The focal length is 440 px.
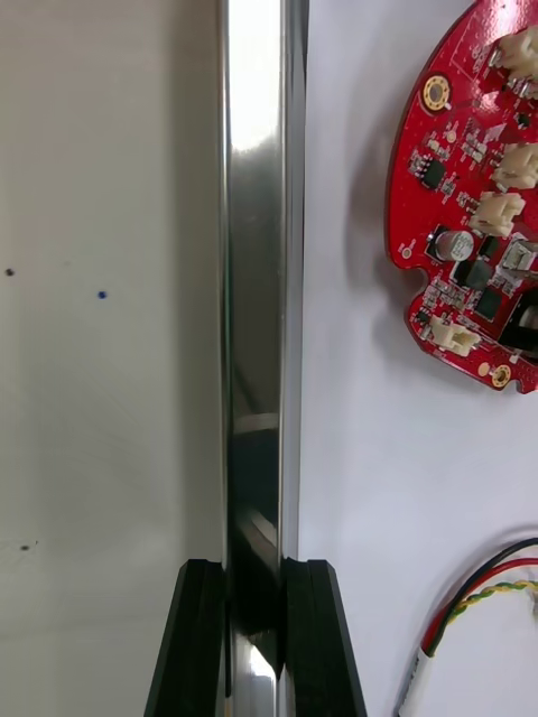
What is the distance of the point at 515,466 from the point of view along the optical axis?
0.129m

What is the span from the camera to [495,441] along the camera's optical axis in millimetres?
126

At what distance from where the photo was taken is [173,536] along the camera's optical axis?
0.116m

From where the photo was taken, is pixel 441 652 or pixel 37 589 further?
pixel 441 652

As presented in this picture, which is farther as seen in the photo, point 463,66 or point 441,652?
point 441,652

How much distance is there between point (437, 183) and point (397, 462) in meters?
0.073

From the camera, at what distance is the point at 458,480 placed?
0.424ft

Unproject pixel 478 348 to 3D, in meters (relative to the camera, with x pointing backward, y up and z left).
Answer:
(-0.120, 0.003, -0.060)

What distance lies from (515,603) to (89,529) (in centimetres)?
13.3

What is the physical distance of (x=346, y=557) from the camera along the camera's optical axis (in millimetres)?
128

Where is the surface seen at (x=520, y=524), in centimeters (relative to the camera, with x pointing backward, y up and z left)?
(-13.4, -5.1, -8.0)

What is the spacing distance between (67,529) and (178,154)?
9.5 cm

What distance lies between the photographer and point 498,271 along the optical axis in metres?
0.117

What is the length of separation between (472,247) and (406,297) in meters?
0.020

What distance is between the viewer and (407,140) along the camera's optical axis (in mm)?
104

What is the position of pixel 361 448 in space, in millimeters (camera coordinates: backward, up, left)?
(-121, -25, -28)

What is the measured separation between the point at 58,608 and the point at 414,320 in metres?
0.119

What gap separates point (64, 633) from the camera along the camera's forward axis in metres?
0.117

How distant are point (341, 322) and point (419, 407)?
0.032 metres

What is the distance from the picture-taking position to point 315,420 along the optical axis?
0.384 ft
